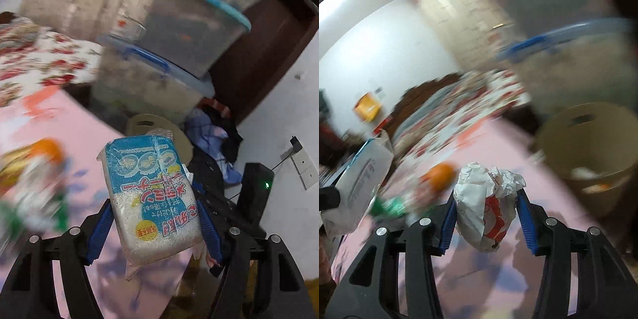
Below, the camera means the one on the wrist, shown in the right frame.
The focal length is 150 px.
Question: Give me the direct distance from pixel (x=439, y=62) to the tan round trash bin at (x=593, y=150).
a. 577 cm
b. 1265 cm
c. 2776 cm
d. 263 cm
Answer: d

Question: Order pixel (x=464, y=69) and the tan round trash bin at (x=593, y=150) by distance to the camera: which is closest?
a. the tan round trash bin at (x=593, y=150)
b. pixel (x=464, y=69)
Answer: a

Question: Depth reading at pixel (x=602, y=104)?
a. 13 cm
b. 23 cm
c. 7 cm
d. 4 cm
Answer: b

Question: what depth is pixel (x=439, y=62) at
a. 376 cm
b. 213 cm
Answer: b

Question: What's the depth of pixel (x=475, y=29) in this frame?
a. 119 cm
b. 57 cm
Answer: a

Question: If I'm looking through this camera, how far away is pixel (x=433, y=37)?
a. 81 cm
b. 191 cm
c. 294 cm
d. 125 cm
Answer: b

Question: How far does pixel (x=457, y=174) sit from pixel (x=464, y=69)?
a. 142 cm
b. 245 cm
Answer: b

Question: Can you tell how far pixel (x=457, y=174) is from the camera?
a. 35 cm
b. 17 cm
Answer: a

